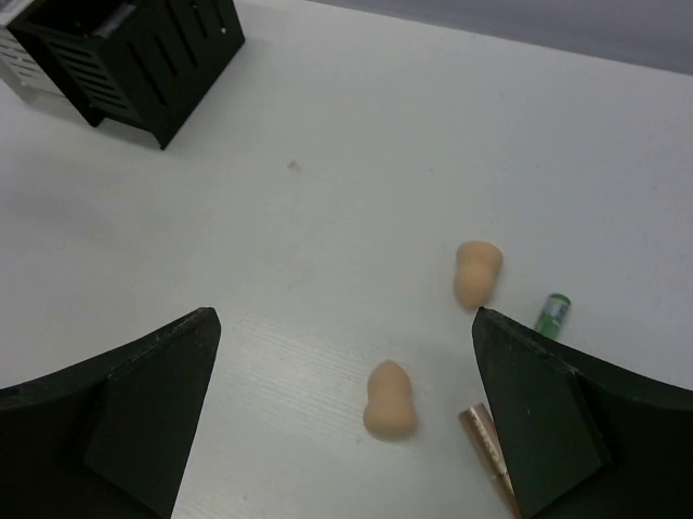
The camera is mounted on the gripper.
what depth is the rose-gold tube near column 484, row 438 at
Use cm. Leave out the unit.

30.4

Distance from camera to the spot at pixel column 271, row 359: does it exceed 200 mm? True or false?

True.

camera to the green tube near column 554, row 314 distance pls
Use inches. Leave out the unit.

13.3

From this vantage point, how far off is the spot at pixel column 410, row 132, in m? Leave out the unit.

0.452

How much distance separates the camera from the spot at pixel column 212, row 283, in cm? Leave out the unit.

39.3

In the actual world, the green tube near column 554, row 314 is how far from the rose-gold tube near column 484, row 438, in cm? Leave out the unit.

11.4

